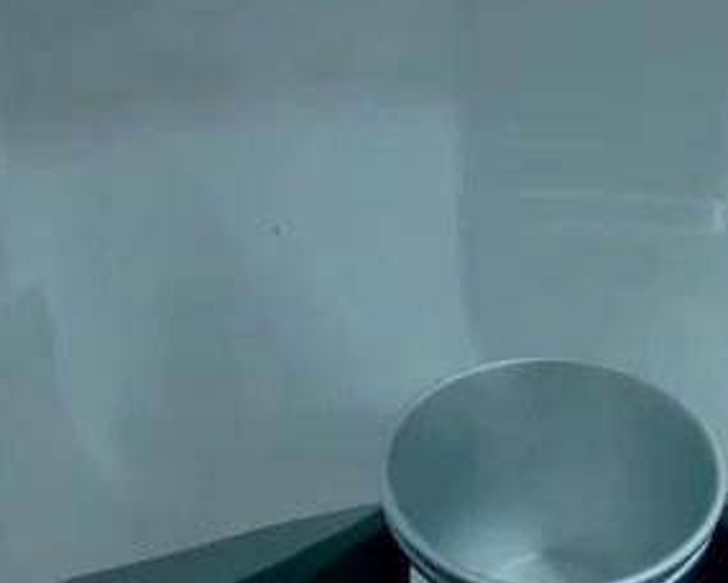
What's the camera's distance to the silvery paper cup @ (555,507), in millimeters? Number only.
85

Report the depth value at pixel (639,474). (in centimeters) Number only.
6.9

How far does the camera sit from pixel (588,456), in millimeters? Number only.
79

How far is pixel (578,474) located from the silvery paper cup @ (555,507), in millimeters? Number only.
12

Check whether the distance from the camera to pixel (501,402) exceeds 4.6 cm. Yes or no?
Yes

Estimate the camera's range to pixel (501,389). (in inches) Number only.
3.4

